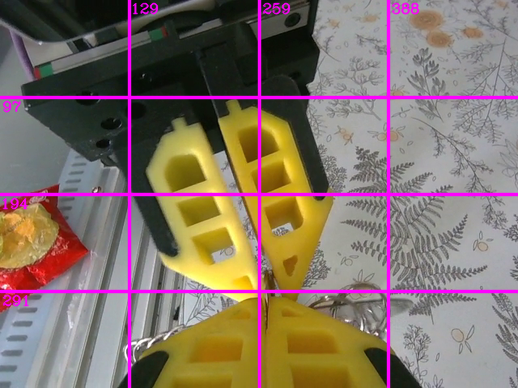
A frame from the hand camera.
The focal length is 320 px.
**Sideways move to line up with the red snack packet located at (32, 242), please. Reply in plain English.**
It's 19.5 centimeters to the left.

